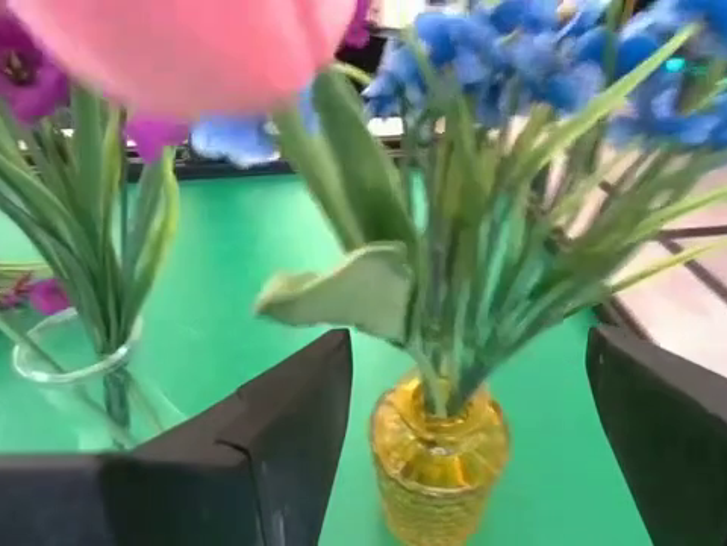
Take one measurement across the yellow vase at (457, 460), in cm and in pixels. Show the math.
Actual span ≈ 6.8 cm
Endpoints: (373, 460), (508, 460)
Span in pixels = 508 − 373 = 135 px
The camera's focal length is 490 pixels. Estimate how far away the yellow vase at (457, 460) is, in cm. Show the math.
Depth = focal length × actual span ÷ span in pixels = 490 × 6.8 ÷ 135 = 24.7 cm
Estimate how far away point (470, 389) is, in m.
0.232
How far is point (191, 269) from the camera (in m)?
0.473
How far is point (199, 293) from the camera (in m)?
0.445
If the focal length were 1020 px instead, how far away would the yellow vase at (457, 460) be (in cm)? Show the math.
Depth = focal length × actual span ÷ span in pixels = 1020 × 6.8 ÷ 135 = 51.4 cm
